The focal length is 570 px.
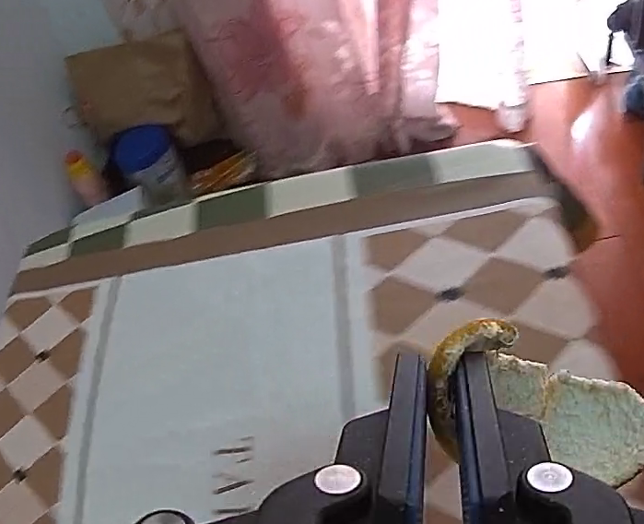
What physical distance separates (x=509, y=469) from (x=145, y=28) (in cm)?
121.3

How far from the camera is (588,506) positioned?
6.6cm

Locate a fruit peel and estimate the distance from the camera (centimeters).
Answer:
[580, 425], 13.3 centimeters

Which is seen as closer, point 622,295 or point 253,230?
point 253,230

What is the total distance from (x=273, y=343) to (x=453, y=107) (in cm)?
92.1

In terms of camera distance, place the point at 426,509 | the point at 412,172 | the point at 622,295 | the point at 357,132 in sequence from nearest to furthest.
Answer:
the point at 426,509, the point at 412,172, the point at 622,295, the point at 357,132

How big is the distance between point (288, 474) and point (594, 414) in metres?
0.256

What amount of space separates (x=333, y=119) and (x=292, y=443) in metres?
0.806

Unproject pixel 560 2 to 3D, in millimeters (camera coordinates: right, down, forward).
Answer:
(455, -513, 958)

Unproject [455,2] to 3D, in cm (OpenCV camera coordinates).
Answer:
(22.9, -46.9, 92.5)

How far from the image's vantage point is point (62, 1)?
40.08 inches

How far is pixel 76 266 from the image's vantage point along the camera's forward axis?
0.538m

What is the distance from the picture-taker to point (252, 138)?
105.3 cm

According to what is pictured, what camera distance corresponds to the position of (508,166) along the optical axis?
18.22 inches

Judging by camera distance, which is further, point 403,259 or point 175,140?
point 175,140

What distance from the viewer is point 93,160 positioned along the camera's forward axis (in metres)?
1.177

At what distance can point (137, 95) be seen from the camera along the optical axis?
3.625ft

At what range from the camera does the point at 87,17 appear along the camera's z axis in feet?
3.466
